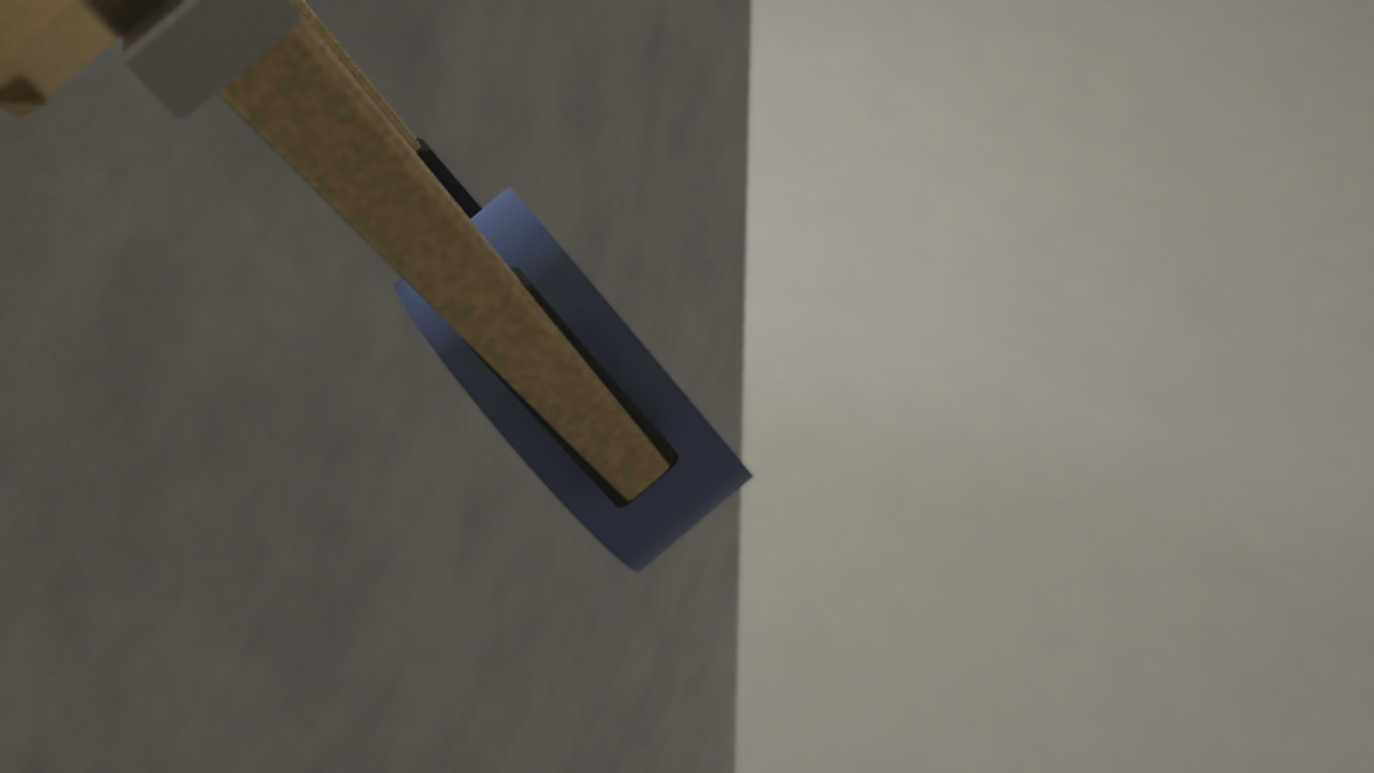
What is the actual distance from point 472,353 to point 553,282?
0.012 meters

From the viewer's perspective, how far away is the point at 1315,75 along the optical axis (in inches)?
83.31

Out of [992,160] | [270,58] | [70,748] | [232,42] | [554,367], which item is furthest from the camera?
[992,160]

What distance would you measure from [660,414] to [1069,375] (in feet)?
5.039

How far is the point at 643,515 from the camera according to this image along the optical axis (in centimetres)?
18.7

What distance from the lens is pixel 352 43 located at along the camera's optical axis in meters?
0.434

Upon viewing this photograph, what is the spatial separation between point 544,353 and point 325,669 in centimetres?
38.0

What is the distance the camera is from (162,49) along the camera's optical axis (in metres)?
0.108

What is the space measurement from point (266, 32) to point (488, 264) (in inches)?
1.76

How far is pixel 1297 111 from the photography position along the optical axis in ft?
6.720

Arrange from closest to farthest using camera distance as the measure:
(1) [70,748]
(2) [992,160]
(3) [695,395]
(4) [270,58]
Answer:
(4) [270,58] < (1) [70,748] < (3) [695,395] < (2) [992,160]

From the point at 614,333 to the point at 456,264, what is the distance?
0.032 meters

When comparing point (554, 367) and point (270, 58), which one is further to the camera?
point (554, 367)

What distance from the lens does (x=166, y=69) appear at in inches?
4.29

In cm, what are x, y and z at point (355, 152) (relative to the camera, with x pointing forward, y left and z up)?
(14.1, 3.0, 2.1)

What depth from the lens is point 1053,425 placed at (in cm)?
160.4

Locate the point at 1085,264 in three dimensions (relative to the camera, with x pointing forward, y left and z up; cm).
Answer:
(180.6, -45.8, 14.0)

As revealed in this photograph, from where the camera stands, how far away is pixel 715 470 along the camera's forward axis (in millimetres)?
189

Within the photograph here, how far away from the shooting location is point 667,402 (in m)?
0.181

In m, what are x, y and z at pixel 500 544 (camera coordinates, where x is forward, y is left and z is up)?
(0.626, 0.074, -0.063)

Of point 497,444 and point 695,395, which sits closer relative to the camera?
point 497,444

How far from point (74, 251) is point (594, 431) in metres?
0.225

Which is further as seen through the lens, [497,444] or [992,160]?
[992,160]
